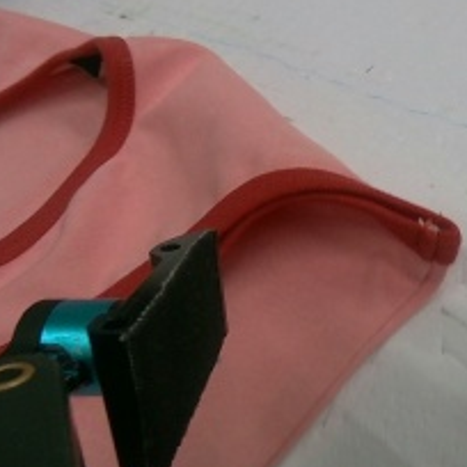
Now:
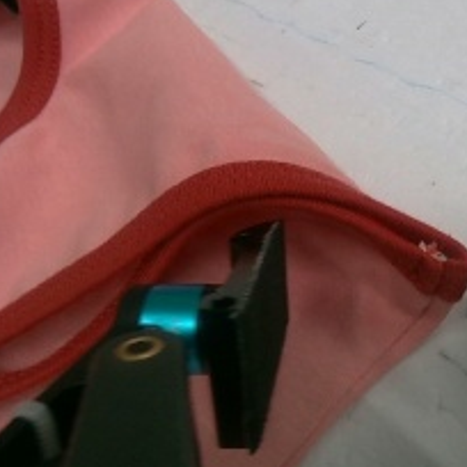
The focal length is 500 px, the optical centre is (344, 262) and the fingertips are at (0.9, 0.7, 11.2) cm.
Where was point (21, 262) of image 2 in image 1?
[112, 259]
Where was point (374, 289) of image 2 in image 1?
[387, 262]
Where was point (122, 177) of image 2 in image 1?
[189, 190]
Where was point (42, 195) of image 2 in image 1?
[126, 210]
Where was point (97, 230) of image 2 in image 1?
[171, 230]
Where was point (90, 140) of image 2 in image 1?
[161, 167]
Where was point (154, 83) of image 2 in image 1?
[211, 119]
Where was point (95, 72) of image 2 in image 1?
[162, 115]
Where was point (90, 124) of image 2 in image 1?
[160, 154]
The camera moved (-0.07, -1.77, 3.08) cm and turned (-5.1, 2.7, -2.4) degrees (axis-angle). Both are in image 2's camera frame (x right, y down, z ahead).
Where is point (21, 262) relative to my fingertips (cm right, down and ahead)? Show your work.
In image 1: (112, 259)
Lens distortion: small
Without the rotation = (112, 259) rotated by (5.1, -2.7, 2.4) degrees = (83, 203)
Parallax in x = 83 - 21 = 62 px
Pixels from centre = 83 - 344 = -261 px
Depth = (focal length · move right - pixels from centre · move ahead) / parallax = (500 · (-0.07) - (-261) · 3.08) / 62 = (-35 - (-803.88)) / 62 = 768.88 / 62 = 12.4 cm
Right of the camera = (x - centre x) · depth / focal length = (21 - 344) · 12.4 / 500 = -8.0 cm
Down from the camera = (y - centre y) · depth / focal length = (262 - 262) · 12.4 / 500 = 0.0 cm
Offset = (right, down, depth) - fingertips = (-8.0, 0.0, 12.4) - (0.9, 0.7, 11.2) = (-8.9, -0.7, 1.2) cm
Between the fingers? no
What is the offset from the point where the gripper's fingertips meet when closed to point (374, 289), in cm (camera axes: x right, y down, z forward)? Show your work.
In image 1: (387, 262)
Lens distortion: small
Without the rotation = (387, 262) rotated by (5.1, -2.7, 2.4) degrees = (364, 219)
Parallax in y = 219 - 289 = -70 px
Pixels from centre = 219 - 262 = -43 px
Depth = (focal length · move down - pixels from centre · move ahead) / parallax = (500 · (-1.77) - (-43) · 3.08) / (-70) = (-885 - (-132.44)) / (-70) = -752.56 / (-70) = 10.8 cm
Right of the camera = (x - centre x) · depth / focal length = (374 - 344) · 10.8 / 500 = 0.6 cm
Down from the camera = (y - centre y) · depth / focal length = (289 - 262) · 10.8 / 500 = 0.6 cm
Offset = (right, down, depth) - fingertips = (0.6, 0.6, 10.8) - (0.9, 0.7, 11.2) = (-0.3, -0.1, -0.4) cm
Between the fingers? yes
